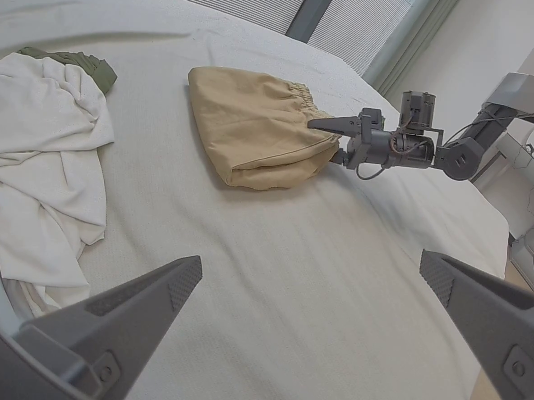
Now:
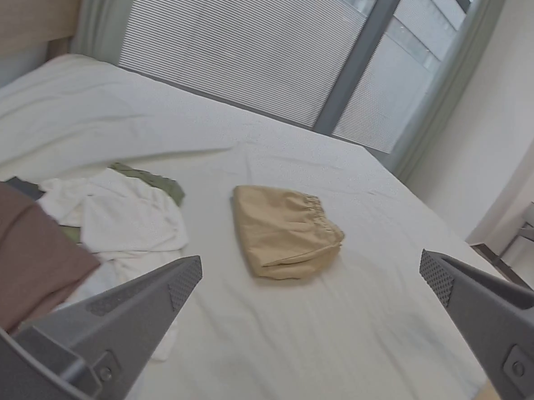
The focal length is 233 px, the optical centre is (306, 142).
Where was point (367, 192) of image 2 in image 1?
[353, 98]
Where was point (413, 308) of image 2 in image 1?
[424, 226]
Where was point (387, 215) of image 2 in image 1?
hidden
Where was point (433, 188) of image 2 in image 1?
hidden
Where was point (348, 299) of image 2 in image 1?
[354, 215]
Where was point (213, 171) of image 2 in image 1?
[162, 56]
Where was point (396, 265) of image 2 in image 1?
[397, 176]
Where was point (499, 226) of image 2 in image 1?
hidden
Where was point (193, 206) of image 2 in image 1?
[129, 96]
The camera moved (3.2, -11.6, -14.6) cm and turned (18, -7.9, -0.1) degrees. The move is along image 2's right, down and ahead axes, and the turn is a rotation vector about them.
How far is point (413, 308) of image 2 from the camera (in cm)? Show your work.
Match in image 1: (424, 226)
Lens distortion: too large to triangulate
Estimated depth ≈ 47.2 cm
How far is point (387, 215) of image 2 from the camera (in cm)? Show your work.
Match in image 1: hidden, so can't triangulate
Estimated depth ≈ 89.3 cm
